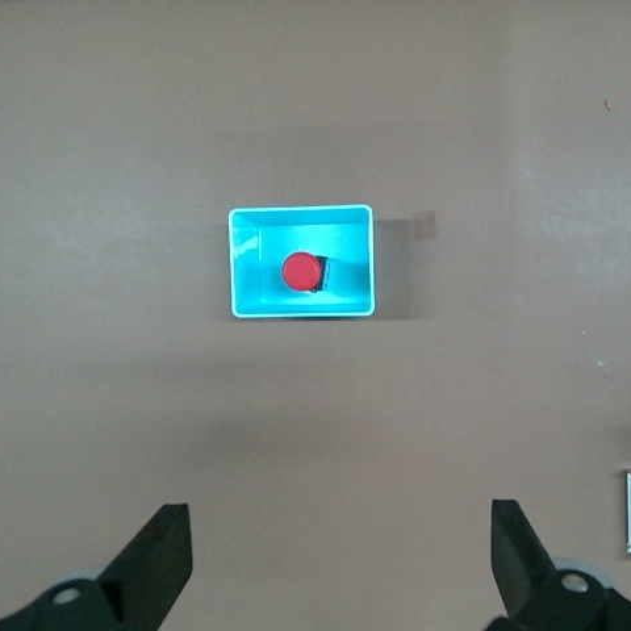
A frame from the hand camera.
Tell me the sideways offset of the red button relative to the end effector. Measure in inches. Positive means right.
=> -2.5
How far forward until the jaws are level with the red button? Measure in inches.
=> 13.4
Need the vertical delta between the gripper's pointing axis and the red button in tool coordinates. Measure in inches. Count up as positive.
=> 3.2
